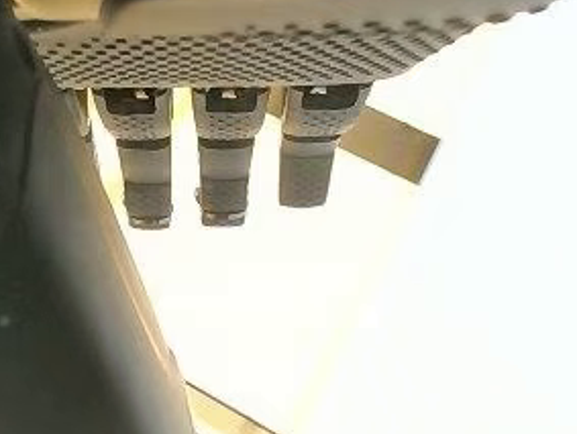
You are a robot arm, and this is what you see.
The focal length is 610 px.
Along the viewing direction, how far away is the spot at pixel (315, 80) in mm?
Answer:
97
Depth to the spot at pixel (321, 64), please. Measure in mm.
Answer:
87
What's the camera depth reading for the spot at pixel (66, 186) in mm?
Answer:
58
From the viewpoint of this shot, is the spot at pixel (68, 31) under 100 millimeters away?
Answer:
yep
